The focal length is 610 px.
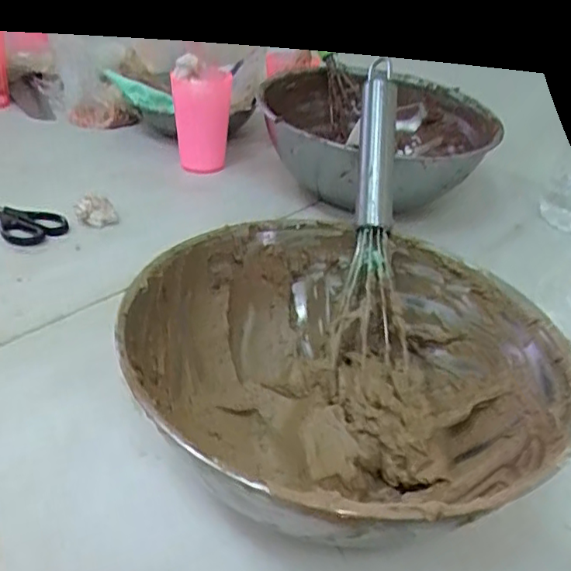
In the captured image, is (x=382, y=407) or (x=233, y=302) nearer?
(x=382, y=407)

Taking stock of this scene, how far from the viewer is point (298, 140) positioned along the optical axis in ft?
1.86

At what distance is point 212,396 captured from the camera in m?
0.38

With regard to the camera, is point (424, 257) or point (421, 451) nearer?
point (421, 451)

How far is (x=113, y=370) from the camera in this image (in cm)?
41.5

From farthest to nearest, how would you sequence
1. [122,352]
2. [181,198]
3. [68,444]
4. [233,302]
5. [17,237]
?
[181,198] → [17,237] → [233,302] → [68,444] → [122,352]

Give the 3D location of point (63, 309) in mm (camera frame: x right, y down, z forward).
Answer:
(-172, 19, 469)

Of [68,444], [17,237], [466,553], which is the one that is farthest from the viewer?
[17,237]

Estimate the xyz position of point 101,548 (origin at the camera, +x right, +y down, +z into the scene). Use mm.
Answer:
(-93, 133, 308)

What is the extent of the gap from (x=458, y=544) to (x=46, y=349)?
0.30 meters

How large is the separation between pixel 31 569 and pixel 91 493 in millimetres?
48

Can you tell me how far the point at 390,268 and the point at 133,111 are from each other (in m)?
0.52

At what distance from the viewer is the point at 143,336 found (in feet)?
1.12

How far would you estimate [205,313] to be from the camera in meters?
0.40

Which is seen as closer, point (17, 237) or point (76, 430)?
point (76, 430)

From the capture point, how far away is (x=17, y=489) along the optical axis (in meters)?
0.33

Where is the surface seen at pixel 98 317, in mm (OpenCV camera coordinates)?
(-143, 25, 464)

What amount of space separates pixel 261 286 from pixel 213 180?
30.4cm

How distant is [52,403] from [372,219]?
244mm

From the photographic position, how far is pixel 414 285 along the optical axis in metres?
0.42

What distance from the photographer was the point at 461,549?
0.33 meters

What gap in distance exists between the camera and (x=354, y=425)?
0.35 m

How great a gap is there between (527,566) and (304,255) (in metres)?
0.24
